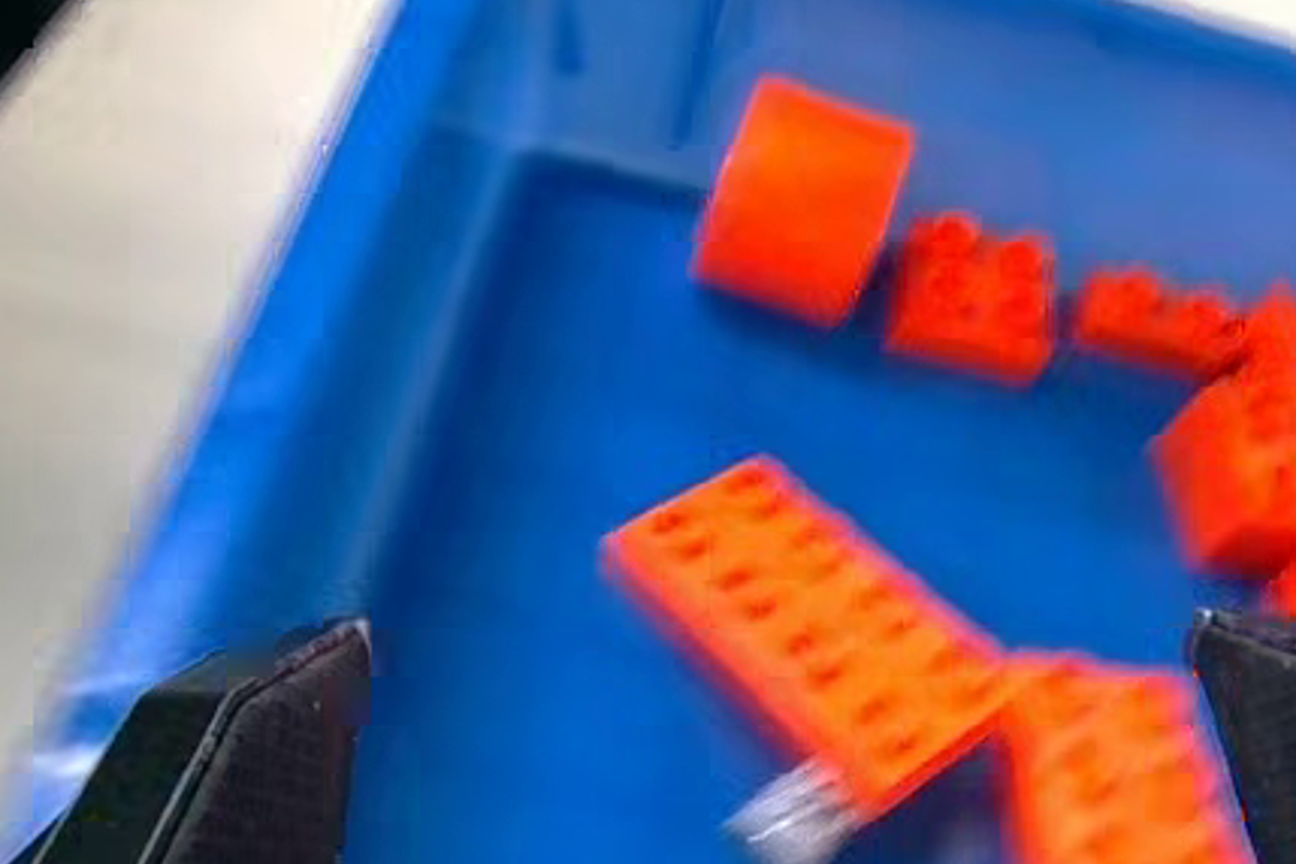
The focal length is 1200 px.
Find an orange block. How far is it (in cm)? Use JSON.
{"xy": [789, 234], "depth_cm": 22.5}
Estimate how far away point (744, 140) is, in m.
0.225
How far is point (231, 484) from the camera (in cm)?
13.3
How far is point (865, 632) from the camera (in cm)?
19.0
